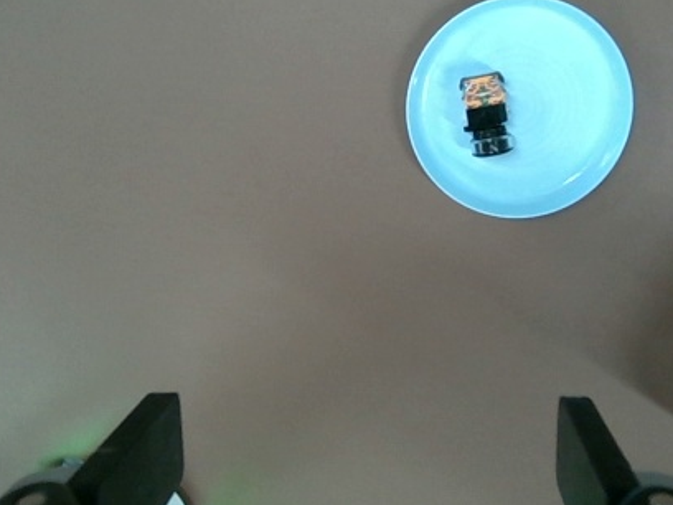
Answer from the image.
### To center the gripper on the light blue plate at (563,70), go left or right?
right

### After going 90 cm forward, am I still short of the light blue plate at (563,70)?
no

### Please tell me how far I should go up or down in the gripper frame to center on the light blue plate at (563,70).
up: 12.8 cm

